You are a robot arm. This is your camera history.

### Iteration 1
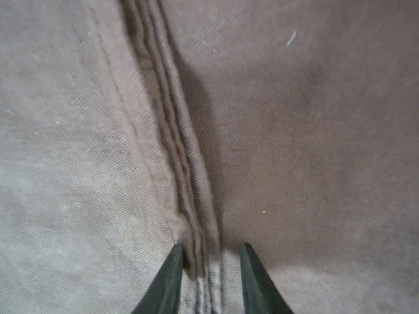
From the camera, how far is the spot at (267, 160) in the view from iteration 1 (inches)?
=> 3.4 inches.
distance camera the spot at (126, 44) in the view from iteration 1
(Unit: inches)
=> 2.6 inches.

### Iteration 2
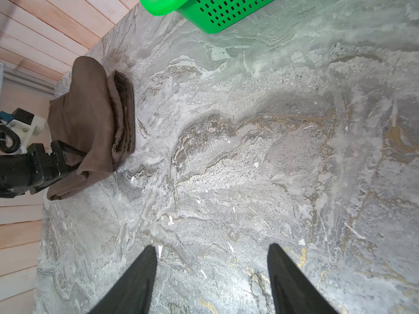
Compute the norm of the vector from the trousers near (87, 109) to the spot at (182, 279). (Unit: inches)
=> 13.6 inches.
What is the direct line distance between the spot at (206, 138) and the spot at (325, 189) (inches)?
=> 6.0 inches.
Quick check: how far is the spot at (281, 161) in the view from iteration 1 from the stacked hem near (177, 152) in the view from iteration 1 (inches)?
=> 2.0 inches.
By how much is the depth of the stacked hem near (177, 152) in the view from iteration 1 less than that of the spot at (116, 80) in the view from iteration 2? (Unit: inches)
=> 11.1 inches.
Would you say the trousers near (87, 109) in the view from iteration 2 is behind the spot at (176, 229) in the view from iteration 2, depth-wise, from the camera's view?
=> Yes.
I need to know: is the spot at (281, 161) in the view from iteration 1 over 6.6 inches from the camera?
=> No.
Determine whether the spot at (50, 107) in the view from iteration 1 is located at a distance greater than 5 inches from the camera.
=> No.
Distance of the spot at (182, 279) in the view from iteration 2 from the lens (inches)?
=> 9.8 inches.
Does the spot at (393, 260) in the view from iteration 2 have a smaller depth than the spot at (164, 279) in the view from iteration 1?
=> No.
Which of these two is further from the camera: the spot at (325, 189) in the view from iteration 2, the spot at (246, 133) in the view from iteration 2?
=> The spot at (246, 133) in the view from iteration 2.
